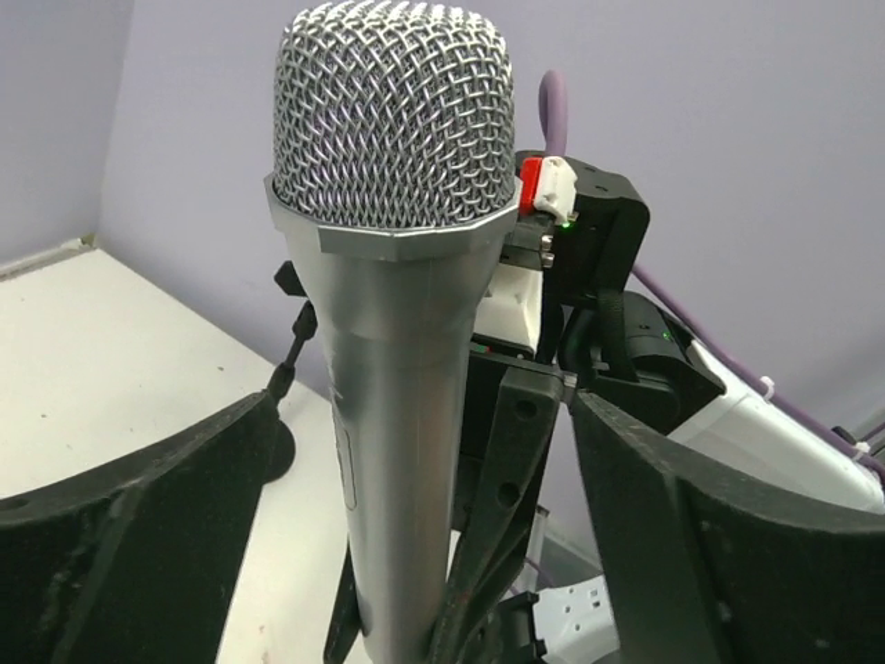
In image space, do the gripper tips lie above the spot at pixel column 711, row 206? No.
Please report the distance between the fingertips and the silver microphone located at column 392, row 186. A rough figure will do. 7 cm.
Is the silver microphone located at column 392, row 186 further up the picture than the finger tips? Yes.
